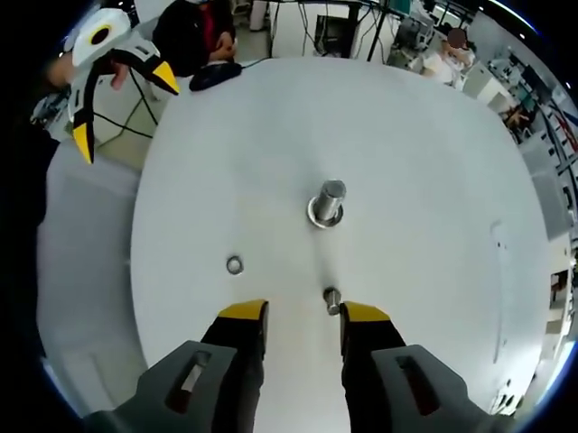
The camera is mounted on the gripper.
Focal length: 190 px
* **more remote of point column 194, row 272 and the large bolt near column 327, row 204:** Point column 194, row 272.
* **the small bolt near column 331, row 299 distance from lens:** 16.9 centimeters.
* **true distance the small bolt near column 331, row 299 to the large bolt near column 327, row 204:** 9.1 centimeters.
* **distance between point column 339, row 200 and point column 172, row 228:** 18.7 centimeters.
